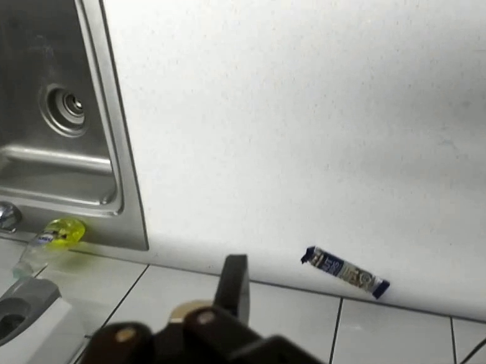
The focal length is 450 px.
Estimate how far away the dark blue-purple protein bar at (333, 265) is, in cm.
82.4
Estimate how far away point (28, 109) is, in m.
0.962
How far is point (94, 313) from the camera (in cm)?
82.8
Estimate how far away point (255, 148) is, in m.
0.743
